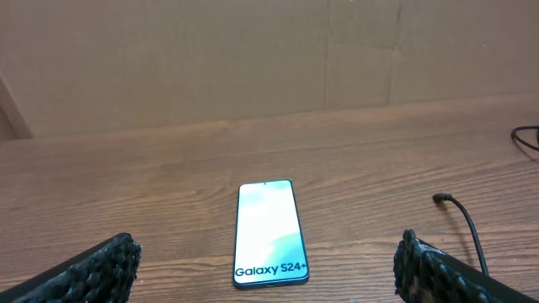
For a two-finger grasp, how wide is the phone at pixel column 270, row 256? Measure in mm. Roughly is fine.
72 mm

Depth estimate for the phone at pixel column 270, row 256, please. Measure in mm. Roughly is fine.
281 mm

